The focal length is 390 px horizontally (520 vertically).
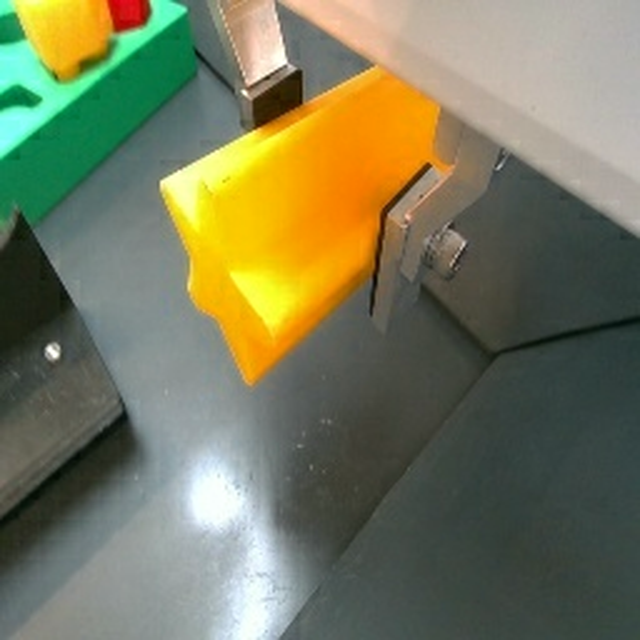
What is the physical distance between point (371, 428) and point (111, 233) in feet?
0.79

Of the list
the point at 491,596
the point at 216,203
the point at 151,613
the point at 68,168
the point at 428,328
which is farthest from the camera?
the point at 68,168

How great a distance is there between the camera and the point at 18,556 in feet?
0.70

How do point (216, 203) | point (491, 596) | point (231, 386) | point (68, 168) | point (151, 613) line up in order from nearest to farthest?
point (216, 203) < point (491, 596) < point (151, 613) < point (231, 386) < point (68, 168)

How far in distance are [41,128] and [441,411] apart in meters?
0.34

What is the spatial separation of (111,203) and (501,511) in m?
0.34

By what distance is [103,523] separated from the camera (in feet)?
0.72

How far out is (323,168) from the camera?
0.12 metres

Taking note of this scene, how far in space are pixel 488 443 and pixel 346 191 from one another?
145 millimetres

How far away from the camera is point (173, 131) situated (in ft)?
1.25

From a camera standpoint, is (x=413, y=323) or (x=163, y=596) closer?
(x=163, y=596)

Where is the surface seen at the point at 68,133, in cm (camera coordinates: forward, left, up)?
(32.2, 20.3, 11.7)

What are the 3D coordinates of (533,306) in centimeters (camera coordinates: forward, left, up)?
(25.0, -14.2, 0.7)

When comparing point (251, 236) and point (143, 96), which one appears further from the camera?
point (143, 96)

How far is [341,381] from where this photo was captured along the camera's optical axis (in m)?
0.26

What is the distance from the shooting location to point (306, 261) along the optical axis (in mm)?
123

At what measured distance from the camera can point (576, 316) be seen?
0.24 meters

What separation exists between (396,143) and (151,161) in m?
0.29

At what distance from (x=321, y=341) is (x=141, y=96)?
0.26 m

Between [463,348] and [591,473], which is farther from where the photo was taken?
[463,348]

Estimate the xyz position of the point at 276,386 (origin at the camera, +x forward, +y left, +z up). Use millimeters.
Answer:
(261, 24, -33)

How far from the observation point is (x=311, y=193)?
0.403 feet

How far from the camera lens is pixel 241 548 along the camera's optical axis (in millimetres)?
217
